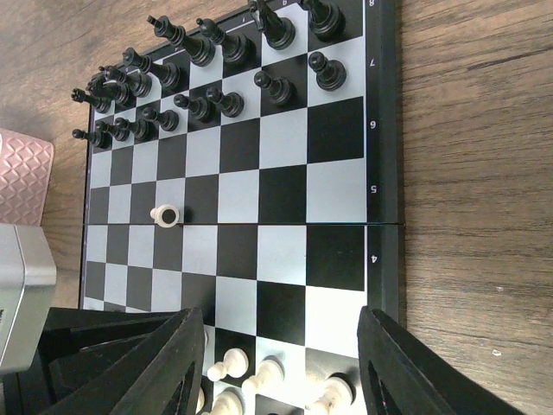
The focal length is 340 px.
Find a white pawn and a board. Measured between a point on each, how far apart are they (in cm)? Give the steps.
White pawn: pixel (235, 363), depth ≈ 18.9 cm
Board: pixel (285, 242), depth ≈ 18.7 cm
Gap in the image plane ≈ 7.4 cm
Depth gap = 18.9 - 18.7 = 0.2 cm
Total distance = √(gap in the image plane² + depth gap²) = √(7.4² + 0.2²) = 7.4 cm
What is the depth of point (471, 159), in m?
0.154
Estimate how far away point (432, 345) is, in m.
0.158
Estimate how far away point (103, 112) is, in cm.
30.0
